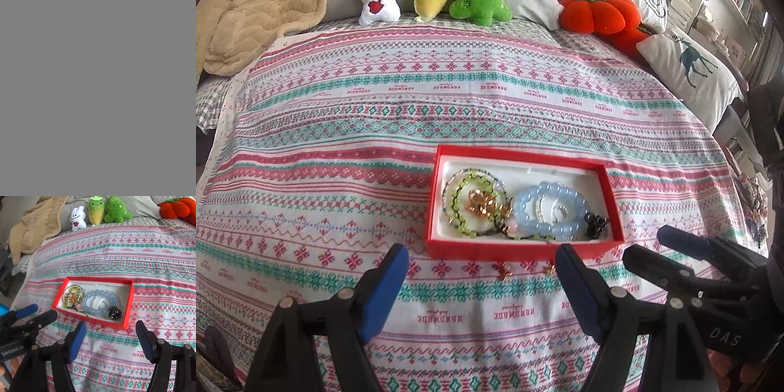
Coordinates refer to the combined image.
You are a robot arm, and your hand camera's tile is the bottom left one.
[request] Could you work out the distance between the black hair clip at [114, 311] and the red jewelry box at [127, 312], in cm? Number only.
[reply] 2.3
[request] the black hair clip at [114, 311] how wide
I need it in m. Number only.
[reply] 0.026
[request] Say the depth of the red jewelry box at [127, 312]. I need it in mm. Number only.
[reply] 168
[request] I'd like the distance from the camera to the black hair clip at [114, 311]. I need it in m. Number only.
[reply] 0.174
